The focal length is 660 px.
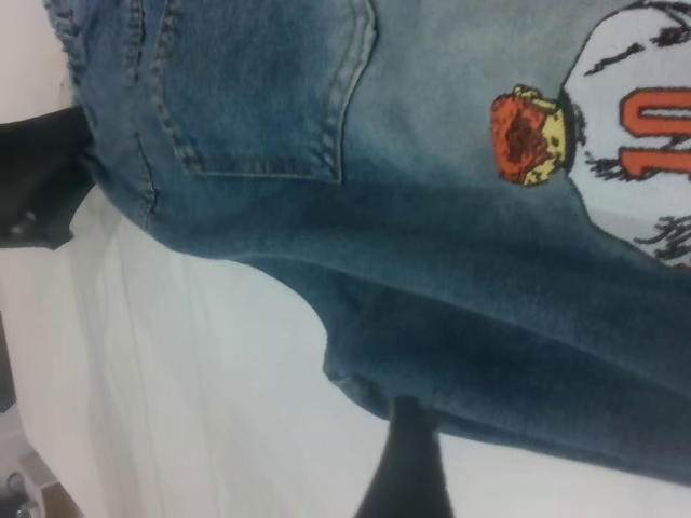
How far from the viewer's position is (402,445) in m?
0.103

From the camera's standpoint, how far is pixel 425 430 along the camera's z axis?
0.352 feet

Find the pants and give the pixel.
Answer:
(432, 237)
